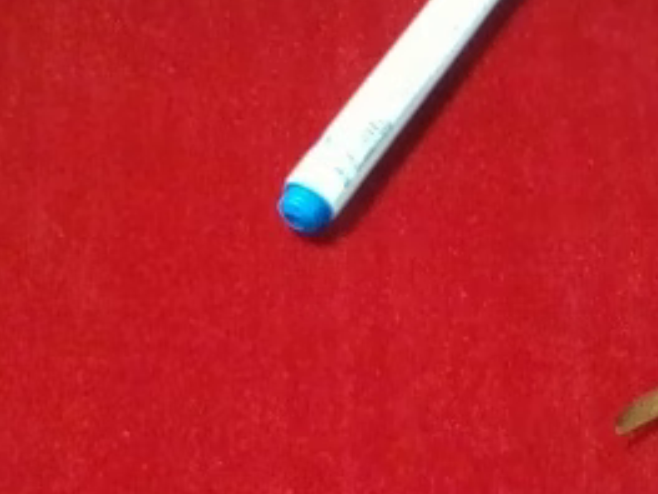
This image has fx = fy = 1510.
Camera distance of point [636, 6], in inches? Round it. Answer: ~19 inches
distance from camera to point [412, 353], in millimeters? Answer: ~395 millimeters
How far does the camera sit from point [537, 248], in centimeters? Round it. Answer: ~42 centimeters
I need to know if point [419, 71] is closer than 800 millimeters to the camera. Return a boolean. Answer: True
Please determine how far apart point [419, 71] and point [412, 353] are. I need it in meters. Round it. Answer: ~0.09 meters
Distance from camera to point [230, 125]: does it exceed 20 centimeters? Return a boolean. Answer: True
